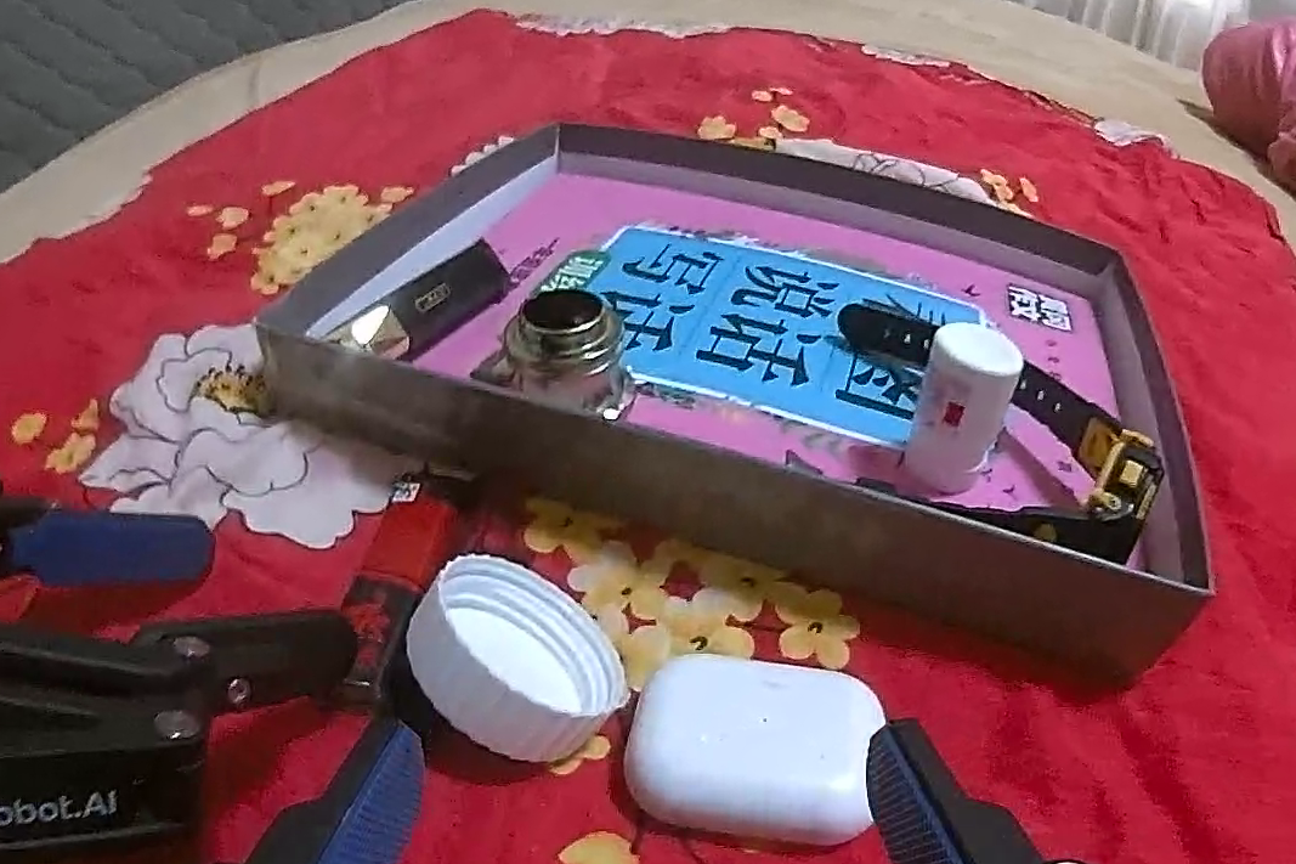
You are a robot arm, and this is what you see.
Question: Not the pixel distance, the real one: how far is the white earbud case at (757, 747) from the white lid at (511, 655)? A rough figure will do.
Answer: Roughly 6 cm.

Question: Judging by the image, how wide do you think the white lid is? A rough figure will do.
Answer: Roughly 5 cm.

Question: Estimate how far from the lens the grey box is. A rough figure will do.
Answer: Roughly 19 cm.

